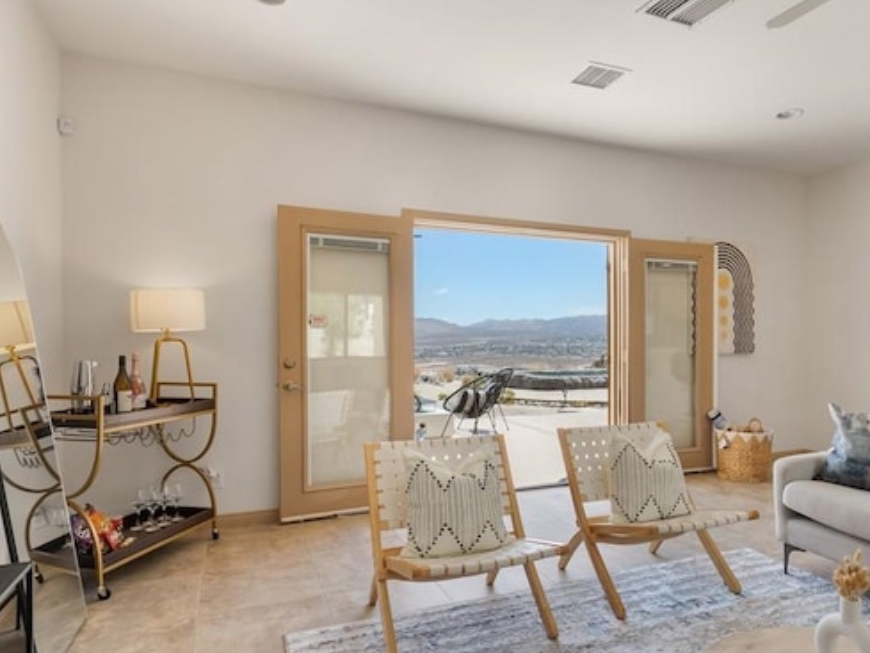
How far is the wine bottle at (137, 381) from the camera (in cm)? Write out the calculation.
Edges: (136, 353), (140, 408)
True span ≈ 30.4 cm
Apparent span = √((140 − 136)² + (408 − 353)²) = 55 px
Focal length ≈ 600 px
Depth = focal length × true span ÷ apparent span = 600 × 30.4 ÷ 55 = 331.6 cm
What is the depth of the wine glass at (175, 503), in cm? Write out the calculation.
Edges: (173, 483), (179, 520)
True span ≈ 21.9 cm
Apparent span = √((179 − 173)² + (520 − 483)²) = 37 px
Depth = focal length × true span ÷ apparent span = 600 × 21.9 ÷ 37 = 355.1 cm
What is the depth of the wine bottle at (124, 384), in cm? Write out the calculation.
Edges: (121, 355), (124, 412)
True span ≈ 29.7 cm
Apparent span = √((124 − 121)² + (412 − 355)²) = 57 px
Depth = focal length × true span ÷ apparent span = 600 × 29.7 ÷ 57 = 312.6 cm
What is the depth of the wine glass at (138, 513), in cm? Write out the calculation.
Edges: (141, 492), (138, 530)
True span ≈ 21.9 cm
Apparent span = √((141 − 138)² + (530 − 492)²) = 38 px
Depth = focal length × true span ÷ apparent span = 600 × 21.9 ÷ 38 = 345.8 cm
